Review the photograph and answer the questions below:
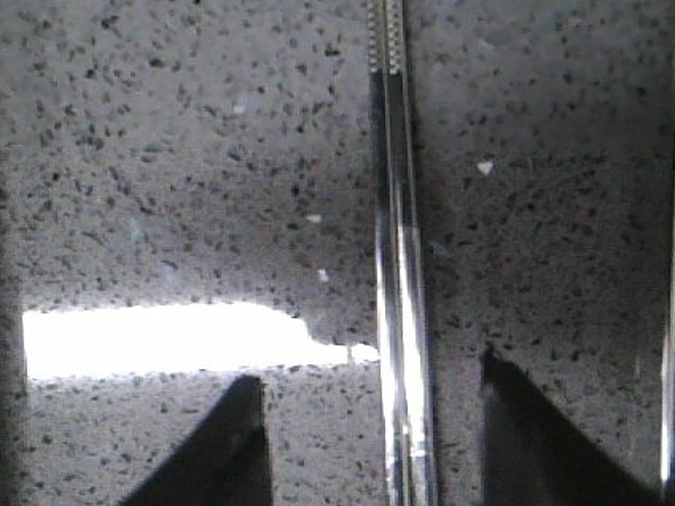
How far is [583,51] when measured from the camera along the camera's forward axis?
173 mm

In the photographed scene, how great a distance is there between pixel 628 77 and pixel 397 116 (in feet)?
0.172

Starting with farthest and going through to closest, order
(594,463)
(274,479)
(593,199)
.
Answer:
(593,199), (274,479), (594,463)

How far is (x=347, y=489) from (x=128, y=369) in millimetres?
61

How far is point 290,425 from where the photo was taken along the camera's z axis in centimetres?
19.3

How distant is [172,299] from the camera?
0.190m

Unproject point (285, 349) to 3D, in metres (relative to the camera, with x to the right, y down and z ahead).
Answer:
(-0.012, 0.023, 0.190)

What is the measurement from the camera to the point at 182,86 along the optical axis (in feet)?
0.598

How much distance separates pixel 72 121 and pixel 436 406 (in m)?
0.109

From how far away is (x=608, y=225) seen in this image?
0.179 metres

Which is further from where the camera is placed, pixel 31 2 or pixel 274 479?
pixel 31 2

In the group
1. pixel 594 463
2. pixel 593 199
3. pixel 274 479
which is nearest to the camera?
pixel 594 463

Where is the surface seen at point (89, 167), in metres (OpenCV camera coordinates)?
(-0.059, -0.020, 0.187)

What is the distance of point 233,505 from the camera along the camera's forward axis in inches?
3.39

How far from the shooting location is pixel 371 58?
6.89 inches

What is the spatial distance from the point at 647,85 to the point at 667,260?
4.0 centimetres

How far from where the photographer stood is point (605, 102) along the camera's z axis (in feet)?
0.572

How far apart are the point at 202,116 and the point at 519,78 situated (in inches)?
2.90

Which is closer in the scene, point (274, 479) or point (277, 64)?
point (274, 479)

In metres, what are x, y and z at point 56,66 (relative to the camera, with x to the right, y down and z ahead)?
(-0.066, -0.044, 0.184)

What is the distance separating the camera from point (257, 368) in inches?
7.53

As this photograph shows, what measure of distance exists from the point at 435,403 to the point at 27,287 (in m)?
0.102
